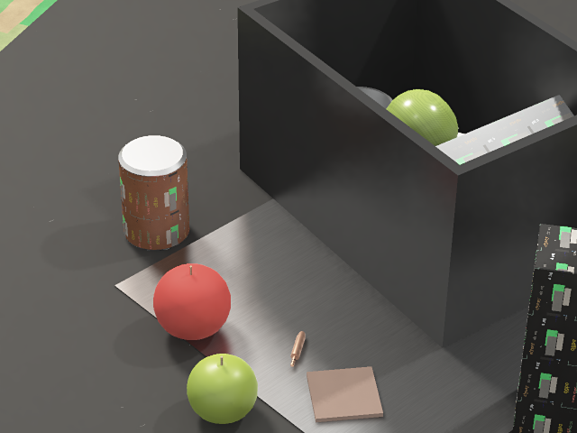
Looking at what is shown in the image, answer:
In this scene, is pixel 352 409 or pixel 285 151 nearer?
pixel 352 409

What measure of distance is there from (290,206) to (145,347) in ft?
0.888

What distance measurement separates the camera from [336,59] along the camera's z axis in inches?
72.18

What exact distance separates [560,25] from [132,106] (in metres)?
0.603

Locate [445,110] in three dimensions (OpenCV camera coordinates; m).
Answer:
(0.164, -0.111, 1.625)

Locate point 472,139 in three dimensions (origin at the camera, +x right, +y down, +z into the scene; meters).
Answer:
(0.191, -0.080, 1.609)

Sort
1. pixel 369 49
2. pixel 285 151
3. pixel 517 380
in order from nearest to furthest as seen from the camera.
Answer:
1. pixel 517 380
2. pixel 285 151
3. pixel 369 49

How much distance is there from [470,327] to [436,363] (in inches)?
2.33

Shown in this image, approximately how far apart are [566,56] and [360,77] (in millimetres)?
295

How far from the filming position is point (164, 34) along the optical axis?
6.887ft

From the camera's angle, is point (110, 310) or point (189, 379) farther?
point (110, 310)

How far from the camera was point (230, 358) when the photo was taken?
1503 mm

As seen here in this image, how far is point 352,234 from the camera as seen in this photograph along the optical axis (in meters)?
1.680

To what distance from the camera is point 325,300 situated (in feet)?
5.458

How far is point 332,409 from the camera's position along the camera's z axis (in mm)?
1527

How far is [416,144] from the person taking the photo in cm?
151.4

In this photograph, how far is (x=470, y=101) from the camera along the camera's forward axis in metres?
1.843

